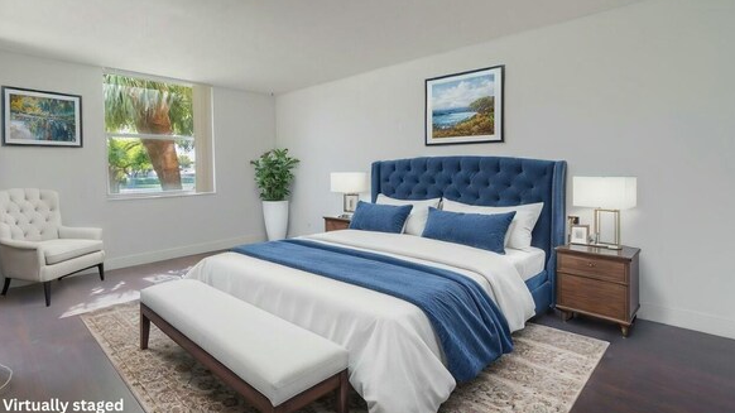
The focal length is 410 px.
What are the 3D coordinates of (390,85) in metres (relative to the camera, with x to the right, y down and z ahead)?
(0.28, -1.46, 4.90)

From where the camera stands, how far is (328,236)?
384 centimetres

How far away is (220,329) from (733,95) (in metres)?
3.61

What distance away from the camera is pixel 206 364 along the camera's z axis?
2.05 metres

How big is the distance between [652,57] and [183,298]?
3757 millimetres

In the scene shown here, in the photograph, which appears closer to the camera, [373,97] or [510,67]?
[510,67]

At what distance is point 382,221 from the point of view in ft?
13.5

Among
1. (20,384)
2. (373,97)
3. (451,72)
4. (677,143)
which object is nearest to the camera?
(20,384)

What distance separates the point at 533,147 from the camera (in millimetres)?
3749

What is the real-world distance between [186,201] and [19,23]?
2762mm

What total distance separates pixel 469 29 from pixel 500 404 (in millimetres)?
3075

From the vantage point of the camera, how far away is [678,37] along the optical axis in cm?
295

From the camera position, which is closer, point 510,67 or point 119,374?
point 119,374

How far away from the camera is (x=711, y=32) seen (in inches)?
111

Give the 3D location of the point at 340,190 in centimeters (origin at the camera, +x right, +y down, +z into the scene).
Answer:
(-33, -20, 500)

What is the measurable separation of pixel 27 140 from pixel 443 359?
486 cm

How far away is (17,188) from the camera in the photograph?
433 cm

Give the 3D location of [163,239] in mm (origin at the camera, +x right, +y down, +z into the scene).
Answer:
(-2760, 448, 5535)

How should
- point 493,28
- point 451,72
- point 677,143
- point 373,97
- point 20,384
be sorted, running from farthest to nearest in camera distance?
point 373,97
point 451,72
point 493,28
point 677,143
point 20,384

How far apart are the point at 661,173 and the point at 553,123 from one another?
3.07 ft

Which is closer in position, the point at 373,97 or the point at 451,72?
the point at 451,72

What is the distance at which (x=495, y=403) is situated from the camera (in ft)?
6.84

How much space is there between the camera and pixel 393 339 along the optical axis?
184 cm
